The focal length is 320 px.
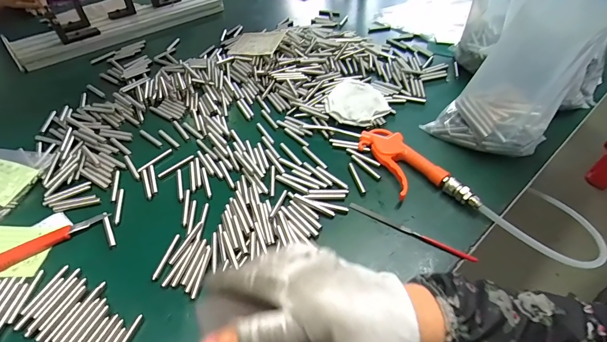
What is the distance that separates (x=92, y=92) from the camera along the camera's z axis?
24.62 inches

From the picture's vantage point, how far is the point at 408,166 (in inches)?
18.32

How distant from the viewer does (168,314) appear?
336 mm

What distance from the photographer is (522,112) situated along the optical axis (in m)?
0.443

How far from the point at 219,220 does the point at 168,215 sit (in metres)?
0.073

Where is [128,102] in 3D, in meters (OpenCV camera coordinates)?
(-0.320, -0.125, 0.588)

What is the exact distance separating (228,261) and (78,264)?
0.177 metres

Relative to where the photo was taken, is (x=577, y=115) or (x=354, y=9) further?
(x=354, y=9)

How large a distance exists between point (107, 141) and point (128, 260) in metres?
0.234

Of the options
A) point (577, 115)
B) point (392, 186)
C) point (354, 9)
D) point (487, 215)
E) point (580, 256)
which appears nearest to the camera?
point (487, 215)

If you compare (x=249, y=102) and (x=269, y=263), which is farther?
(x=249, y=102)

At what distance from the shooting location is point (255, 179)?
456 mm

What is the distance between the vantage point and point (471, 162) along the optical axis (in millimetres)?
487

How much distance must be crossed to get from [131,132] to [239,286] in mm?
423

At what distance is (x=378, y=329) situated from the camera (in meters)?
0.205

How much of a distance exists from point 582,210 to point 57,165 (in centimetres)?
180.2

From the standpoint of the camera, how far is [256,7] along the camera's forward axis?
36.52 inches

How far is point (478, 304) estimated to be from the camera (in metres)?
0.234

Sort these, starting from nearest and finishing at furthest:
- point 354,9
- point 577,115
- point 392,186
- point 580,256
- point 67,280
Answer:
point 67,280 → point 392,186 → point 577,115 → point 580,256 → point 354,9

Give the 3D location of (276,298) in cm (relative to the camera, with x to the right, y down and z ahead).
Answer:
(-1.8, 8.5, 21.5)

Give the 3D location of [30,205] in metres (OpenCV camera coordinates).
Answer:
(-0.369, 0.047, 0.436)

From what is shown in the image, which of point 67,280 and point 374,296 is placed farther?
point 67,280

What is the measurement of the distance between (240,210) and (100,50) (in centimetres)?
59.0
